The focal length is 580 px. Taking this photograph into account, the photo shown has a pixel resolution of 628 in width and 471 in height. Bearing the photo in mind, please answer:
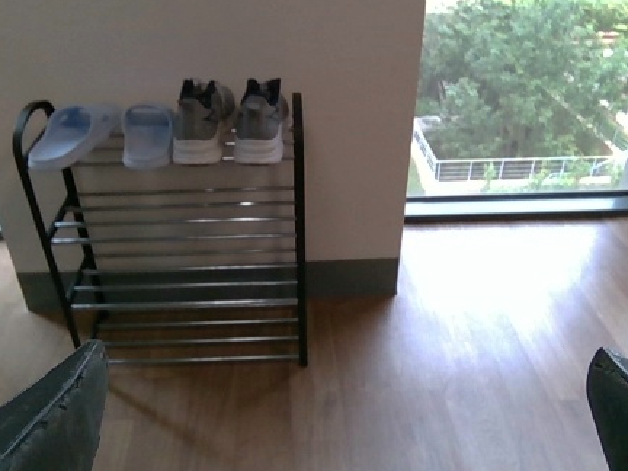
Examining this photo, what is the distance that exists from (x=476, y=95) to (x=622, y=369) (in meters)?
1.53

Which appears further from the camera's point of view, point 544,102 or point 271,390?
point 544,102

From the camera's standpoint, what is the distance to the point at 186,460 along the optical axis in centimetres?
99.1

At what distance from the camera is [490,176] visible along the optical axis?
165.9cm

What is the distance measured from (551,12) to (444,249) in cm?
64.2

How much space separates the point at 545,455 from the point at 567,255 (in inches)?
26.62

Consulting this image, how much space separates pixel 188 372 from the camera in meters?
1.17

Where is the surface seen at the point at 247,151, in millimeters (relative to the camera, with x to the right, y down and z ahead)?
(-120, -152, 1048)

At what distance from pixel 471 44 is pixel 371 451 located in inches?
39.51

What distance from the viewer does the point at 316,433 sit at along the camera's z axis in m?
1.04

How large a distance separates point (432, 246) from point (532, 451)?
646 mm

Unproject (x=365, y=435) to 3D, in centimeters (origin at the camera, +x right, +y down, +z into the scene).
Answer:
(9.2, 35.8, 104.0)

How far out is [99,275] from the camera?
1.31m

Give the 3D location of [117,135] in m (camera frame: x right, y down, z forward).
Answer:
(-0.386, -0.195, 1.122)

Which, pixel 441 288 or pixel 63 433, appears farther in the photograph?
pixel 441 288

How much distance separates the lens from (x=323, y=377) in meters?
1.16

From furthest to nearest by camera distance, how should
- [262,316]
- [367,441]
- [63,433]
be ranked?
[262,316] → [367,441] → [63,433]

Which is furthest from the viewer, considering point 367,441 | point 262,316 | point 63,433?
point 262,316

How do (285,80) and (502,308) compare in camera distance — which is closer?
(285,80)

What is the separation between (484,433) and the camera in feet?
3.44

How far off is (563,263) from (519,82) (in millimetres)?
484

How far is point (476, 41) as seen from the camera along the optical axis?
1.44 m

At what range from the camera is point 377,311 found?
133.0 centimetres
